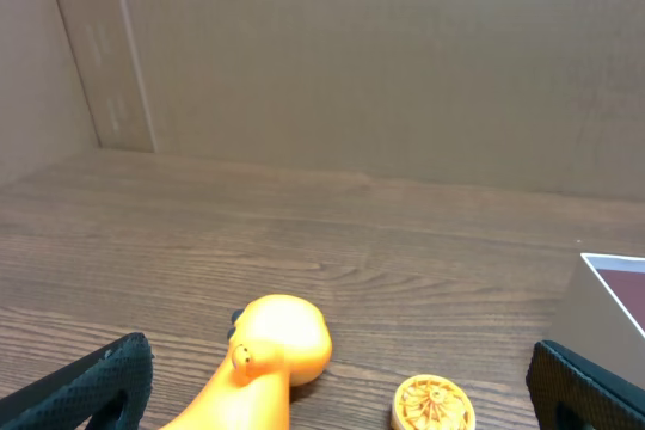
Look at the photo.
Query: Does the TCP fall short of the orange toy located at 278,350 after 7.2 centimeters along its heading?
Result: Yes
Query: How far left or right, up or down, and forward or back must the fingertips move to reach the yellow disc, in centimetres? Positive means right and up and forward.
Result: (5.6, -14.4, 9.8)
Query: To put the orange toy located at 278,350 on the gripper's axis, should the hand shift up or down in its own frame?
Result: down
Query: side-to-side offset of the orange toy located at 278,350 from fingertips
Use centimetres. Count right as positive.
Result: -3.8
